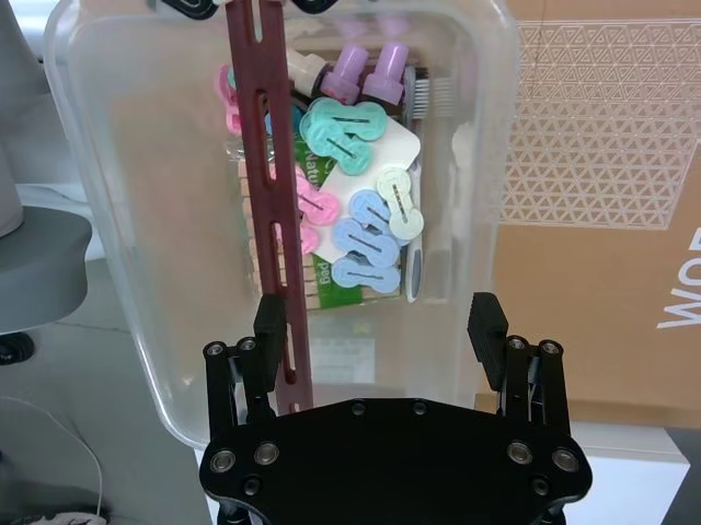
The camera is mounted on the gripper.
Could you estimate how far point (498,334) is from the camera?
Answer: 15.9 cm
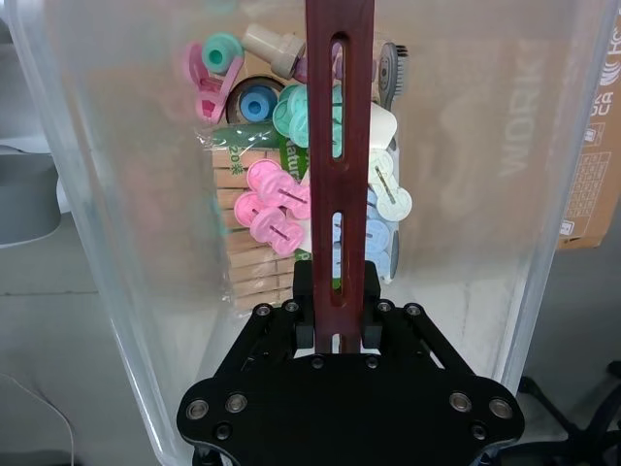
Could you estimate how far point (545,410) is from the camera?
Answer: 148.7 cm
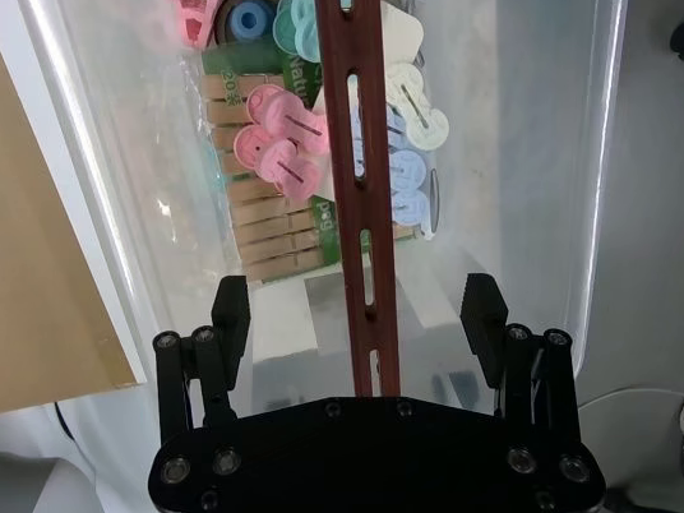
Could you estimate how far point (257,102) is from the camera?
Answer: 28.7 cm
